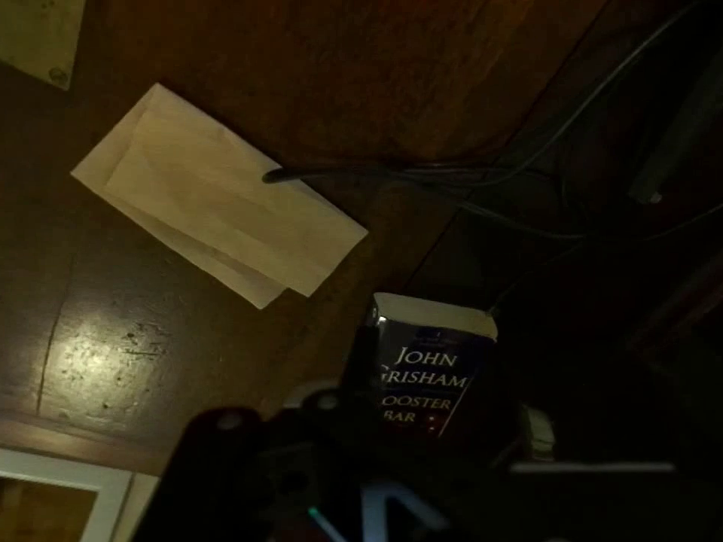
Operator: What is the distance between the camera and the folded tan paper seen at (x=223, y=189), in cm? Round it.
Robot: Looks like 40 cm.
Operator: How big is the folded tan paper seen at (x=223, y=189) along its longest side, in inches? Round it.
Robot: around 7 in
